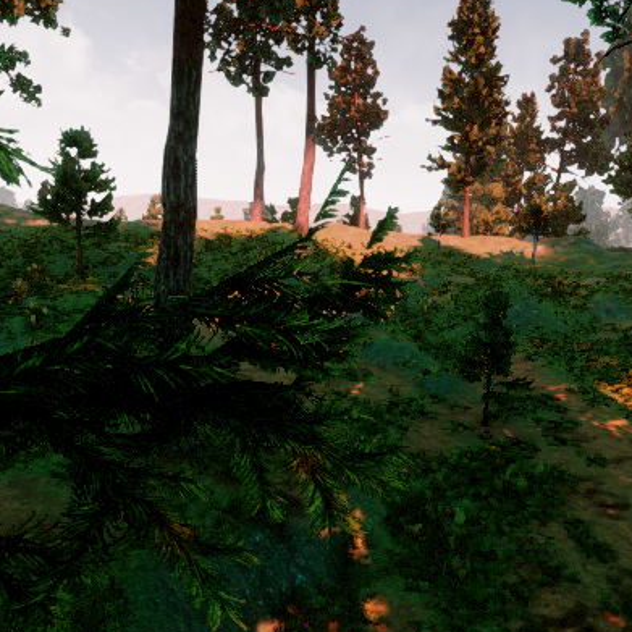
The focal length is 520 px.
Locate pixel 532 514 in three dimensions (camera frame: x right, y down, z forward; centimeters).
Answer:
(401, 365, 918)

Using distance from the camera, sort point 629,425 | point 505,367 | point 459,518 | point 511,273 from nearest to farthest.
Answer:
point 459,518, point 505,367, point 629,425, point 511,273

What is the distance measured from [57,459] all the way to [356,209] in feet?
186

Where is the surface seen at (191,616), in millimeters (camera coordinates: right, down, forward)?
(-1406, 3476, 6132)

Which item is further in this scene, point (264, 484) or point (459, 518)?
point (459, 518)

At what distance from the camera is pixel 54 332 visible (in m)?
15.1

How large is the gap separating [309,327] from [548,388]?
16354 mm

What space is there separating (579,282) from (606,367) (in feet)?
38.6

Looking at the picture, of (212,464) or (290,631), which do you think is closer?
(290,631)

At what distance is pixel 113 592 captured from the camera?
608cm

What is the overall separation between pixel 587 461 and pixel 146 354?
39.3 feet

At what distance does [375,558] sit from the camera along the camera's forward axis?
805 centimetres

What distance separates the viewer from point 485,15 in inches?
1795

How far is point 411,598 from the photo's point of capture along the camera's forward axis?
23.6 ft

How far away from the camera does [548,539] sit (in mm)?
8459

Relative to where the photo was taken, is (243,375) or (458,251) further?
(458,251)

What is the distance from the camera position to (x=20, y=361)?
8.86ft

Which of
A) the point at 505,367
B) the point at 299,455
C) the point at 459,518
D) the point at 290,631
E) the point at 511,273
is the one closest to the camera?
the point at 299,455

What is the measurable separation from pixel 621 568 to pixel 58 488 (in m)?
8.91

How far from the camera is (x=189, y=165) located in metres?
8.58

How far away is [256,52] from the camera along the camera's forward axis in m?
42.9

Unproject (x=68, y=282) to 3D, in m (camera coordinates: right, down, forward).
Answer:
(-10.15, -1.42, 22.54)

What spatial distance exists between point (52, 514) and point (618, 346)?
1946 centimetres
